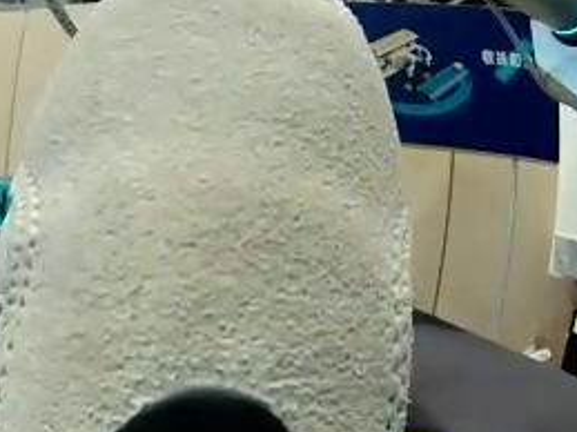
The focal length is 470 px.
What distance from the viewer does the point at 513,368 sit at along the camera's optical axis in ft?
1.091

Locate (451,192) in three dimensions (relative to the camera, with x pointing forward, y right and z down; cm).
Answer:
(251.4, 91.2, -13.9)

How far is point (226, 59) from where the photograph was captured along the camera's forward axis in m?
0.065

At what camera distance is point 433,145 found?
190.3cm

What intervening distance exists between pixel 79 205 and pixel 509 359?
388mm

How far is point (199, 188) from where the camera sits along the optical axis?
0.196ft

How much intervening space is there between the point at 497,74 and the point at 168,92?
2.074 m

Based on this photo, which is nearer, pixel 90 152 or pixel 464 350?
pixel 90 152

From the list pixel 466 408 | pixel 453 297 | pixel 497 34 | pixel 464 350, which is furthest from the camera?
pixel 453 297

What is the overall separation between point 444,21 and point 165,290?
214.5 cm

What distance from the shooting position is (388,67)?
1.957 meters

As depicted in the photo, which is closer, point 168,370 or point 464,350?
point 168,370

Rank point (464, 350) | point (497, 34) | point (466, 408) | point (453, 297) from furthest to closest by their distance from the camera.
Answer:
point (453, 297), point (497, 34), point (464, 350), point (466, 408)

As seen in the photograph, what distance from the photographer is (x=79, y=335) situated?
0.053 metres

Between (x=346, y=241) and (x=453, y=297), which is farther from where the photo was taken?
(x=453, y=297)

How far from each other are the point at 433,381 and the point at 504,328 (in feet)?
8.777

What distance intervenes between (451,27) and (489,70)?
241 mm

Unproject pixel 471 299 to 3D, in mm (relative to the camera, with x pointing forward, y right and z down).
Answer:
(2550, 1073, 445)

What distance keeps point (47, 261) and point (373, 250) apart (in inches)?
1.75

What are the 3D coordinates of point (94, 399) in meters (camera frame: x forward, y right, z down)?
(0.050, -0.023, 0.022)

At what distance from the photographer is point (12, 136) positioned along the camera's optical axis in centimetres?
213.7

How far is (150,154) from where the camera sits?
0.060 meters

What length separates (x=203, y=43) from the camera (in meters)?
0.065
